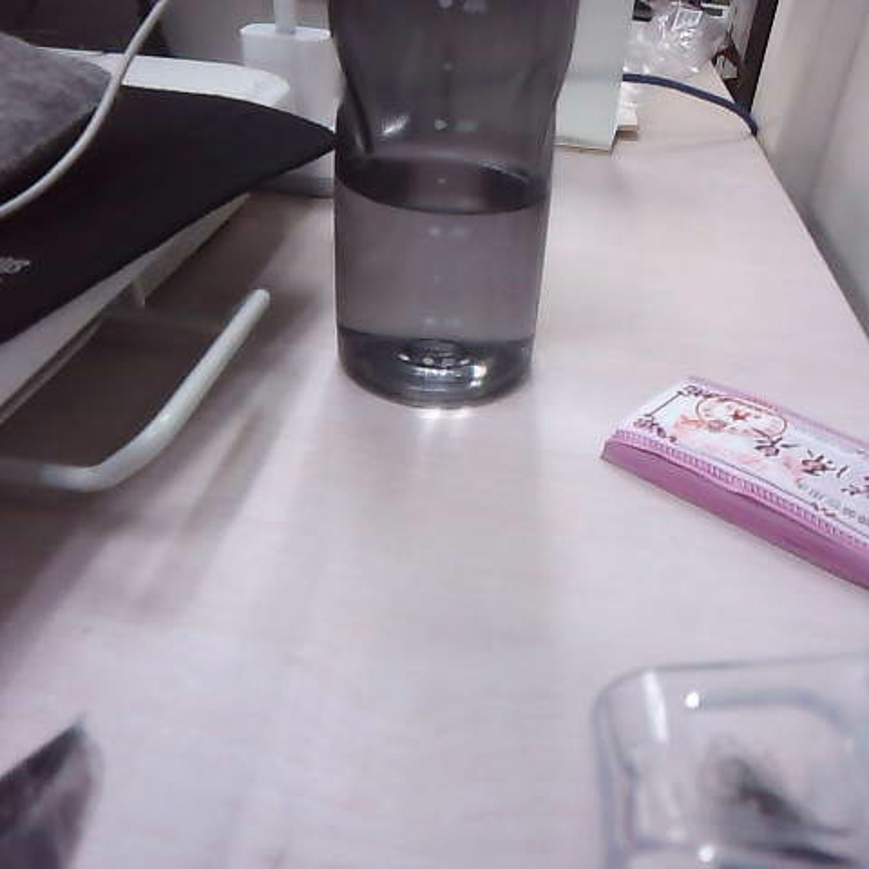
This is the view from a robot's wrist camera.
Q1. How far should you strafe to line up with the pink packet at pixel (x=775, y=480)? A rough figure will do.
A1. right: 4 in

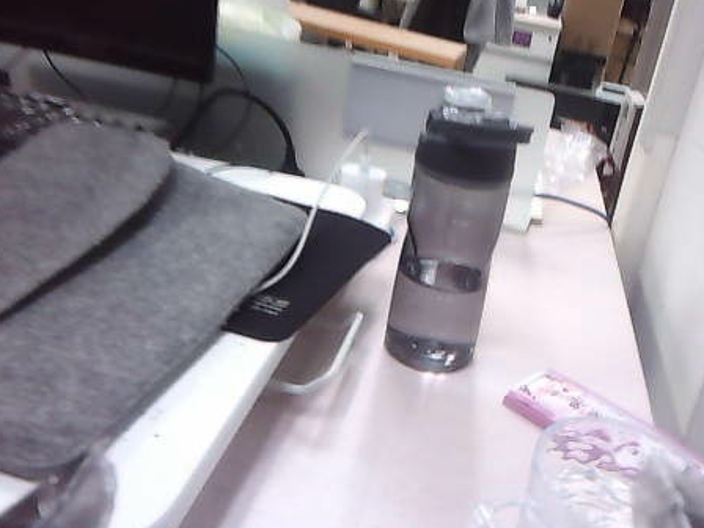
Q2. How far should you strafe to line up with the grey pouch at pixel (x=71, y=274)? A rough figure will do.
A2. left: 9 in

